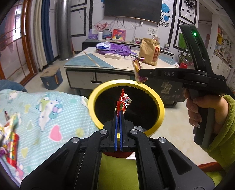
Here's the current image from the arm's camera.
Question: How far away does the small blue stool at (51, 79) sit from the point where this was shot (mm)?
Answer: About 956 mm.

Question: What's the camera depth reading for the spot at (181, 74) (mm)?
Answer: About 94 mm.

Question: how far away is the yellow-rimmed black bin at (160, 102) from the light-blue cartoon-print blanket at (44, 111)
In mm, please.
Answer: About 379 mm.

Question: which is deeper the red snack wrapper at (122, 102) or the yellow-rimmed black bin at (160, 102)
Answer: The yellow-rimmed black bin.

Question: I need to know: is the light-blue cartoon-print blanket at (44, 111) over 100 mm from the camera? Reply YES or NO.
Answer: YES.

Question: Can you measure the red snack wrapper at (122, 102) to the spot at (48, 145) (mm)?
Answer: About 164 mm.

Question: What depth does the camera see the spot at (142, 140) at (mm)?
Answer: About 64 mm.

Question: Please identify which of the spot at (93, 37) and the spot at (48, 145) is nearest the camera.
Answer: The spot at (48, 145).

